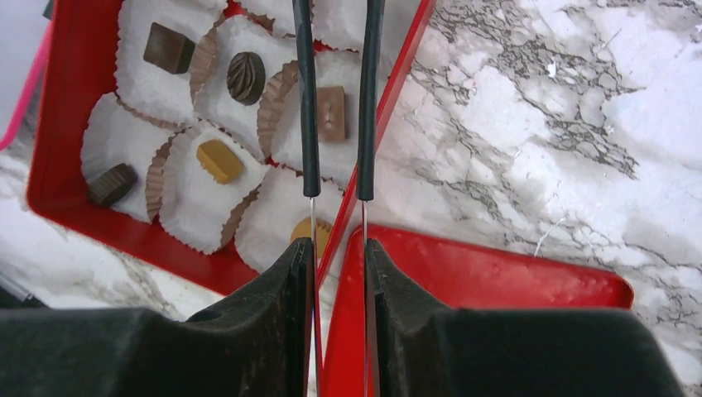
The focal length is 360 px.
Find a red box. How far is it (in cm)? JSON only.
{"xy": [79, 80], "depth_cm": 23.1}
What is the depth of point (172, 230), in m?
0.274
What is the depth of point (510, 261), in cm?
25.8
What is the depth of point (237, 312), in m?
0.073
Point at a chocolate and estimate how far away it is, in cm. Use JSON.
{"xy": [169, 50], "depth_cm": 24.0}
